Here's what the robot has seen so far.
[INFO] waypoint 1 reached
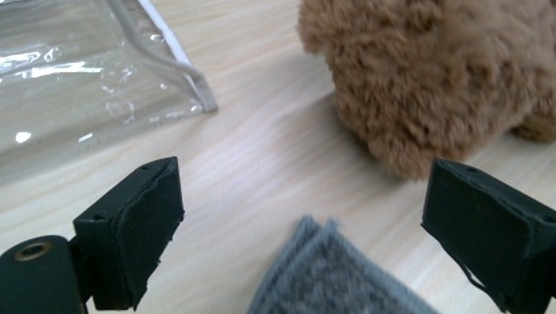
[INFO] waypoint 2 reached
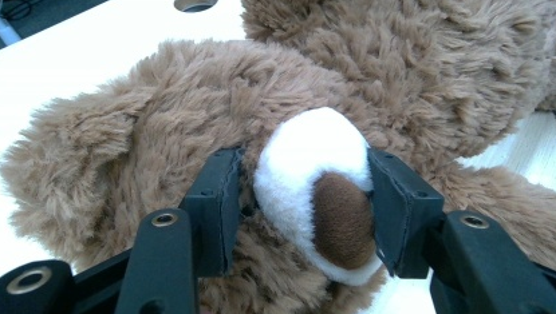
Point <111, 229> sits 9.1 centimetres from the camera.
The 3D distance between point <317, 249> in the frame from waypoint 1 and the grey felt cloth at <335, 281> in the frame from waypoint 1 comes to 2.1 centimetres.
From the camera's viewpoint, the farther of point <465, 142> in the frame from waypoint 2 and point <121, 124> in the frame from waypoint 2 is point <465, 142> in the frame from waypoint 2.
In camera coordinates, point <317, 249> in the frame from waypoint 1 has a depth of 18.5 centimetres.
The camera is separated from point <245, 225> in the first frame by 18.9 centimetres.
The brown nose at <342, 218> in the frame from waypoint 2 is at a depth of 8.1 centimetres.
